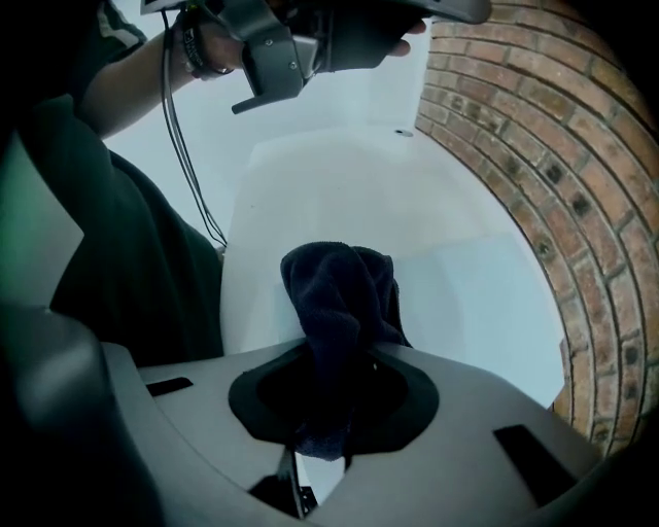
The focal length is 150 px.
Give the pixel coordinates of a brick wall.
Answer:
(556,185)

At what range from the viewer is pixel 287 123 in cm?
44.0

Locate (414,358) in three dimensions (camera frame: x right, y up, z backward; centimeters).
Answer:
(4.2, -5.0, -7.0)

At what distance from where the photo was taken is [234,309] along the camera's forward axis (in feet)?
0.629

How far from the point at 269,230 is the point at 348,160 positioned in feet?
0.850

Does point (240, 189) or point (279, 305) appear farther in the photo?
point (240, 189)

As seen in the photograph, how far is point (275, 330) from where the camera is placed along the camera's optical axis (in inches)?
6.99

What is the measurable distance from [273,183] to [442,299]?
38.4 cm

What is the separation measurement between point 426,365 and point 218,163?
34.05 inches

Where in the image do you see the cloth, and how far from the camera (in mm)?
(339,300), 97 mm

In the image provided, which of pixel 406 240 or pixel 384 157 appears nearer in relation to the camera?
pixel 406 240

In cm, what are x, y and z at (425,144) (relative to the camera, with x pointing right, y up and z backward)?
(28.9, 38.3, -38.6)

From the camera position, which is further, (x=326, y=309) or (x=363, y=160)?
(x=363, y=160)

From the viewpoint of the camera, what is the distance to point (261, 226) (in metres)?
0.255

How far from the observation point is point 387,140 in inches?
15.50

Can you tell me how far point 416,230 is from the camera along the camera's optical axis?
0.232 meters

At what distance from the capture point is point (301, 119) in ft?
1.433

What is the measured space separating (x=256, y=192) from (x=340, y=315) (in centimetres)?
33.3

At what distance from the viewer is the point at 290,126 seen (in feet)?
1.476
